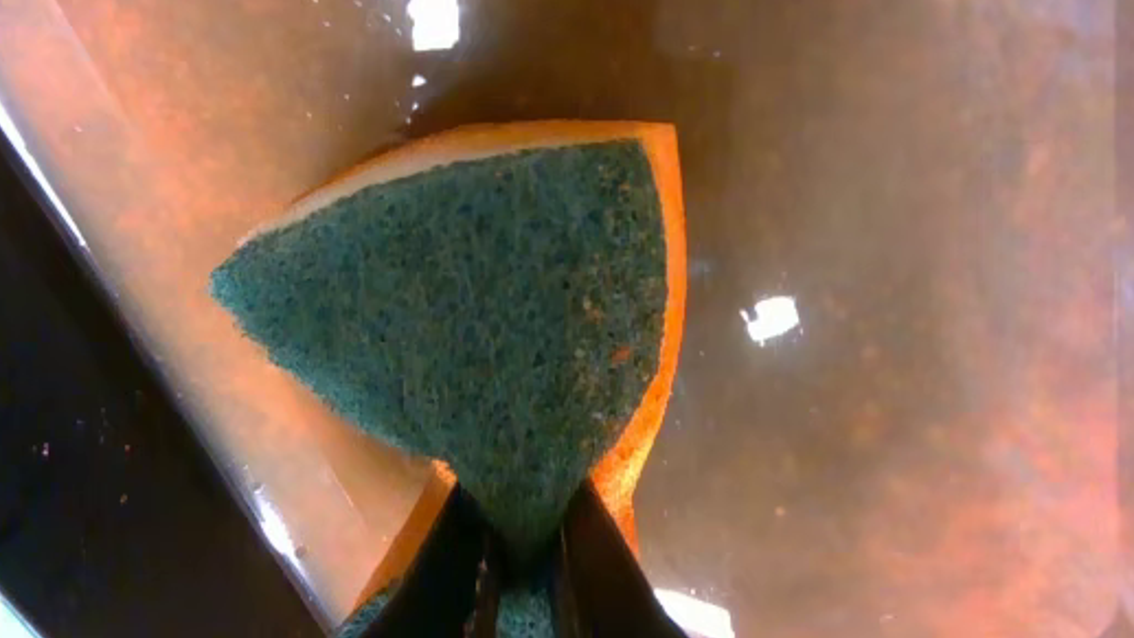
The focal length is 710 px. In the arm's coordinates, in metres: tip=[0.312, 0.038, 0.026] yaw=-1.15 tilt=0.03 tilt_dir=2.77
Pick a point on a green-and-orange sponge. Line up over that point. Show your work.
Green-and-orange sponge: pixel (488, 321)
Where the gripper would land: (520, 503)
Offset right in the image ≈ -0.004 m
Offset up in the image ≈ 0.030 m
Image right, in the arm's axes = (cos(yaw), sin(yaw)) = (cos(-1.15), sin(-1.15)) = (0.408, -0.913)
Image up, in the arm's axes = (-sin(yaw), cos(yaw)) = (0.913, 0.408)
Move = offset right × image right + offset up × image up = -0.004 × (0.408, -0.913) + 0.030 × (0.913, 0.408) = (0.026, 0.016) m
New position = tip + move = (0.312, 0.038) + (0.026, 0.016) = (0.338, 0.054) m
Distance to move = √(0.026² + 0.016²) = 0.031 m
Lined up already (within 0.02 m)? 0.031 ≥ 0.02, so no
